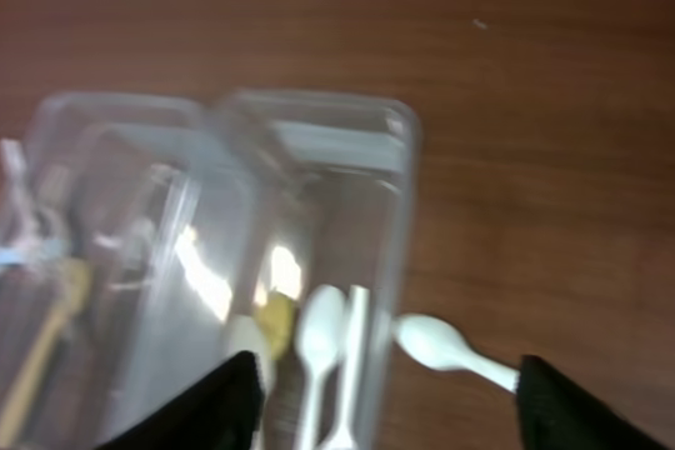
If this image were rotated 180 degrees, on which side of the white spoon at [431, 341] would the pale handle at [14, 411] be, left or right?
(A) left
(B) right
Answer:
B
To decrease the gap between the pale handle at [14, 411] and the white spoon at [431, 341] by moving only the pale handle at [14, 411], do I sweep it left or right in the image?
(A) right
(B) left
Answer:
A
